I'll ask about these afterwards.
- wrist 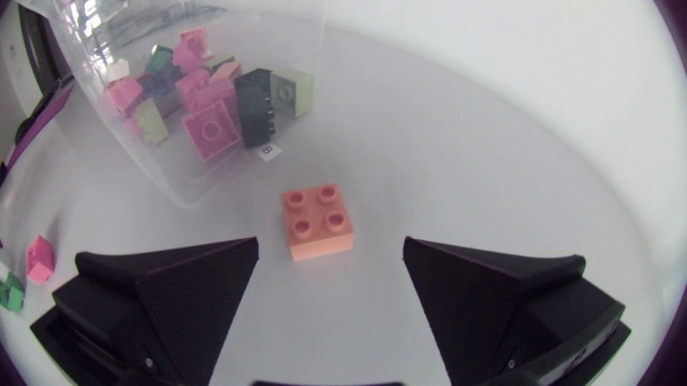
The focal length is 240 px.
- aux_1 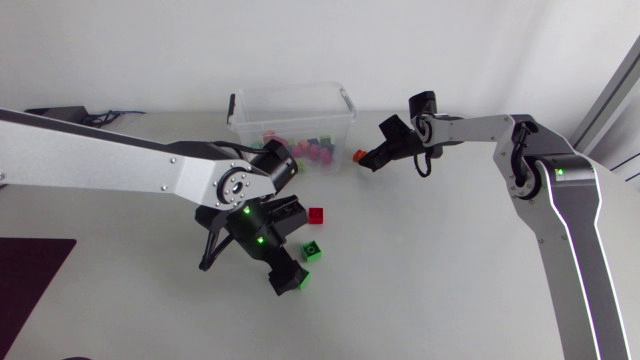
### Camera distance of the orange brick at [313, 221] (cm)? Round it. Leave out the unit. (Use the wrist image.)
12

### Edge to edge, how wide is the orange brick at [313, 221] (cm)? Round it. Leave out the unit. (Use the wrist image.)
3

